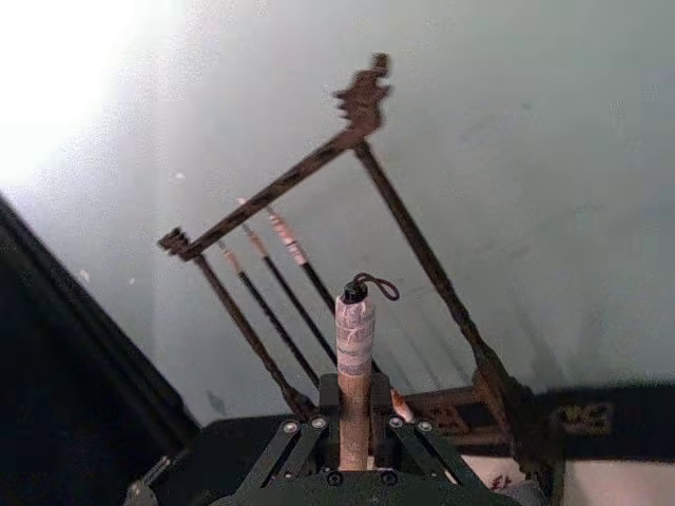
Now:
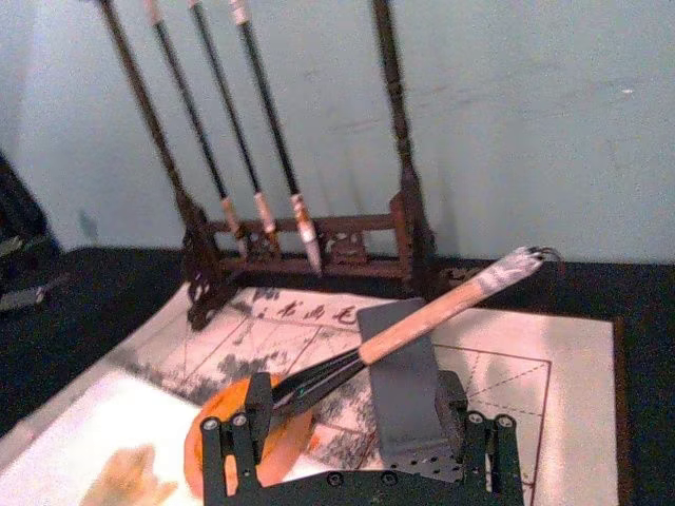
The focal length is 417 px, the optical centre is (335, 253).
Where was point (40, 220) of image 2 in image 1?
[178, 404]
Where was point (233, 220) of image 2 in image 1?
hidden
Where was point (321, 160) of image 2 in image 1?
[401, 322]
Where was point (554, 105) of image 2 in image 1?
[606, 239]
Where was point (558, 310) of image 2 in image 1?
out of view
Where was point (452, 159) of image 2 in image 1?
[525, 301]
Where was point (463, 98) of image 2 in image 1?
[514, 249]
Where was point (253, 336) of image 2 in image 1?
out of view
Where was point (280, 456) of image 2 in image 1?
out of view
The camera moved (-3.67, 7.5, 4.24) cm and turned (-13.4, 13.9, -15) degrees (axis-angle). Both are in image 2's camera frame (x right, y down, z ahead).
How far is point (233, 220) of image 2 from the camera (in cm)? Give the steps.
Match in image 1: hidden, so can't triangulate
Depth ~ 40.7 cm
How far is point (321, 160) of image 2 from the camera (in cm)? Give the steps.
Match in image 1: (401, 322)
Lens distortion: small
Corrected for the turn = (401, 322) rotated by (13.4, -13.9, 15) degrees = (293, 226)
Shift in y = 226 - 160 = 66 px
Pixels from centre = 226 - 253 = -27 px
Depth = (focal length * move down - pixels from centre * move ahead) / shift = (417 * 7.5 - (-27) * 4.24) / 66 = (3127.5 - (-114.48)) / 66 = 3241.98 / 66 = 49.1 cm
